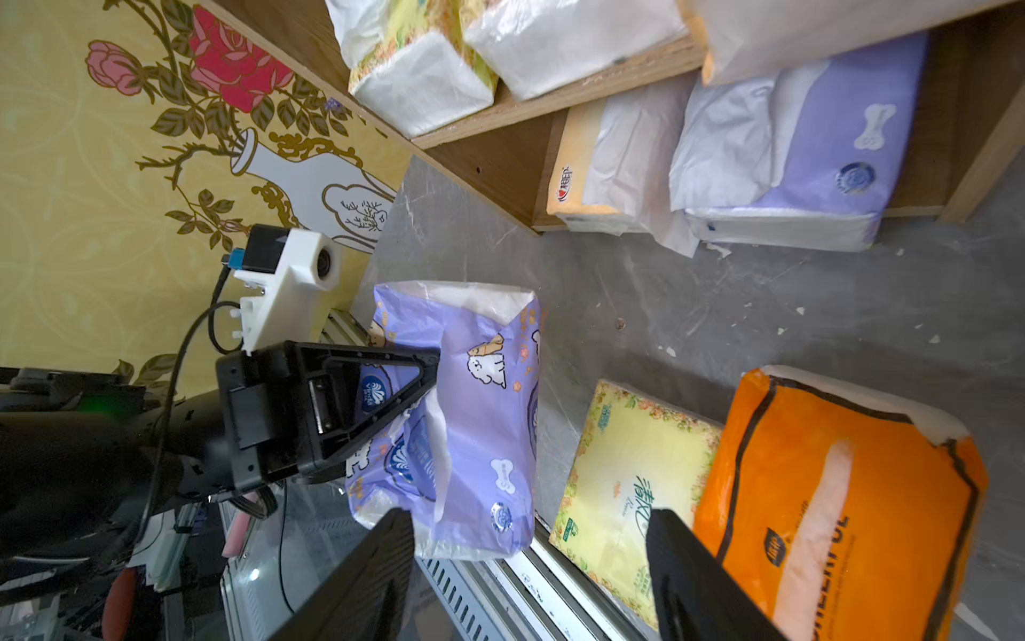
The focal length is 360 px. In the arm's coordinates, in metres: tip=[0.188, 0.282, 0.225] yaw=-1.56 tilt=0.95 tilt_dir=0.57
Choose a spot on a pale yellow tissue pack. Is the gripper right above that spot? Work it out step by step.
Pale yellow tissue pack: pixel (646, 452)
Going straight down, the gripper lands at: (686, 480)
Error right in the picture ≈ -0.023 m
Error up in the picture ≈ 0.014 m
Picture right, in the arm's axes = (cos(yaw), sin(yaw)) = (cos(-1.56), sin(-1.56)) = (0.011, -1.000)
Picture up, in the arm's axes = (-sin(yaw), cos(yaw)) = (1.000, 0.011)
Move = error right * picture right + error up * picture up = -0.023 * (0.011, -1.000) + 0.014 * (1.000, 0.011) = (0.014, 0.023) m
Goal = tip + move = (0.188, 0.282) + (0.014, 0.023) = (0.202, 0.305) m
Length of the move = sqrt(0.014^2 + 0.023^2) = 0.027 m
Lined up (within 0.02 m)? 0.027 >= 0.02, so no
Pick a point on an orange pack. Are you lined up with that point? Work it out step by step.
Orange pack: pixel (841, 503)
Going straight down, the gripper lands at: (686, 480)
Error right in the picture ≈ 0.072 m
Error up in the picture ≈ -0.004 m
Picture right, in the arm's axes = (cos(yaw), sin(yaw)) = (cos(-1.56), sin(-1.56)) = (0.011, -1.000)
Picture up, in the arm's axes = (-sin(yaw), cos(yaw)) = (1.000, 0.011)
Move = error right * picture right + error up * picture up = 0.072 * (0.011, -1.000) + (-0.004) * (1.000, 0.011) = (-0.003, -0.072) m
Goal = tip + move = (0.188, 0.282) + (-0.003, -0.072) = (0.185, 0.210) m
Length of the move = sqrt((-0.003)^2 + (-0.072)^2) = 0.072 m
Lined up (within 0.02 m)? 0.072 >= 0.02, so no
